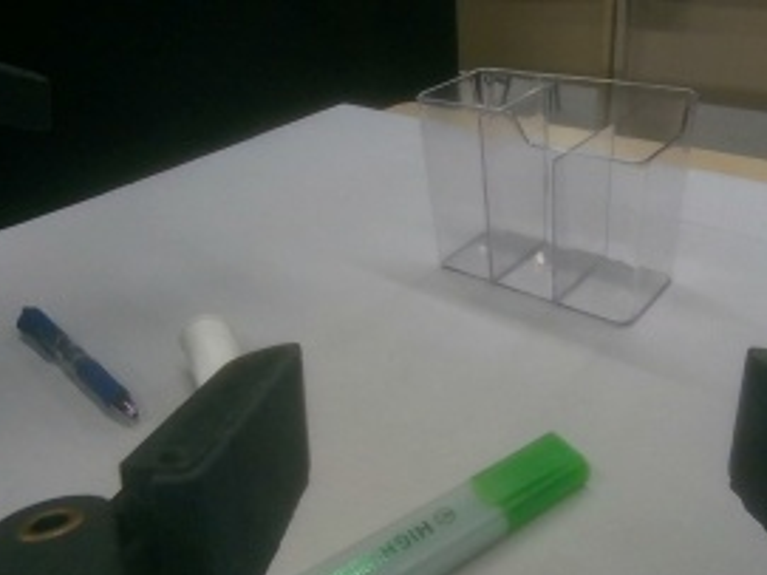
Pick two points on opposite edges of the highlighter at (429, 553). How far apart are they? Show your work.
True span ≈ 2.2 cm
Endpoints: (406, 517), (442, 574)
Apparent span = sqrt((442 - 406)^2 + (574 - 517)^2) = 67 px
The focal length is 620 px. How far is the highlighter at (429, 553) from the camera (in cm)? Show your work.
Distance = focal length * true span / apparent span = 620 * 2.2 / 67 = 20.4 cm
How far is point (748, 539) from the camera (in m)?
0.209
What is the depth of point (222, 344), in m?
0.292
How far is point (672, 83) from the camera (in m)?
1.696
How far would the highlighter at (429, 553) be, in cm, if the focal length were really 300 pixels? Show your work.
Distance = focal length * true span / apparent span = 300 * 2.2 / 67 = 9.9 cm
